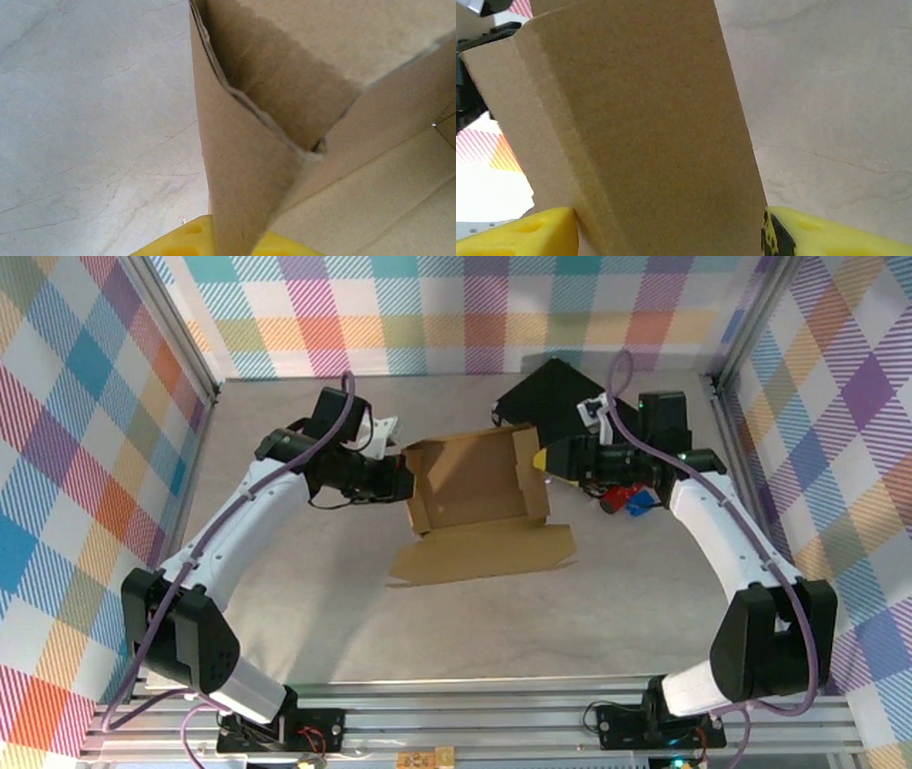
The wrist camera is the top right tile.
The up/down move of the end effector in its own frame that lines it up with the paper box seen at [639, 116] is 32mm up.
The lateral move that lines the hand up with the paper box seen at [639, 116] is 7mm to the left.
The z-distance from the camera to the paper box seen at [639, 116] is 80mm.
